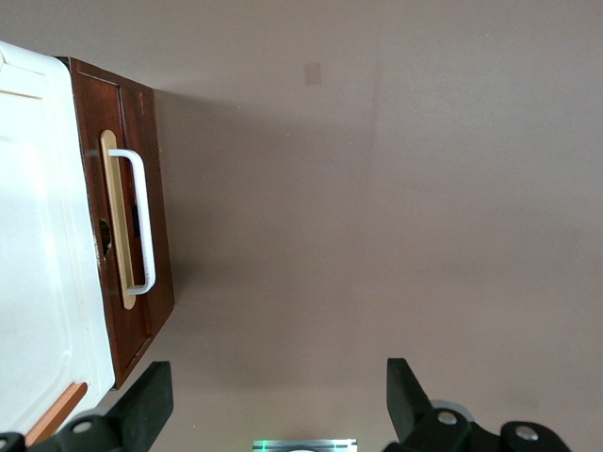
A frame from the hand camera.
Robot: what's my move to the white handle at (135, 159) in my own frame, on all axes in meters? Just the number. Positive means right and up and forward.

(-0.171, 0.090, 0.253)

